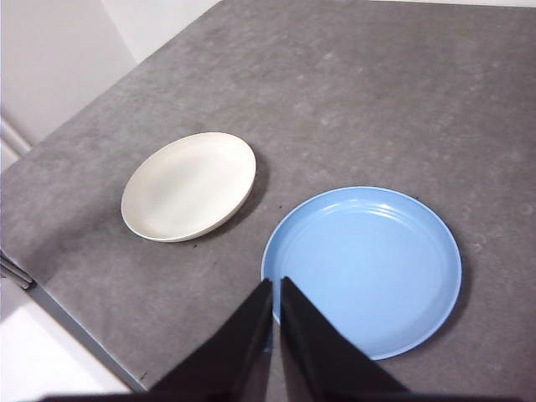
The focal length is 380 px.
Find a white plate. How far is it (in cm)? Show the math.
Location: (193, 184)
Opposite edges: (126, 225), (251, 150)
Size in pixels = sqrt((251 - 126)^2 + (225 - 150)^2) = 146 px
Actual size: about 19.8 cm
Depth = focal length * actual size / size in pixels = 380 * 19.8 / 146 = 51.5 cm
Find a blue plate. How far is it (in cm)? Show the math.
Location: (371, 255)
Opposite edges: (273, 231), (454, 302)
Size in pixels = sqrt((454 - 273)^2 + (302 - 231)^2) = 194 px
Actual size: about 19.6 cm
Depth = focal length * actual size / size in pixels = 380 * 19.6 / 194 = 38.4 cm
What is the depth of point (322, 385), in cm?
6.7
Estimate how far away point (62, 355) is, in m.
0.437
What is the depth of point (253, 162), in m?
0.519
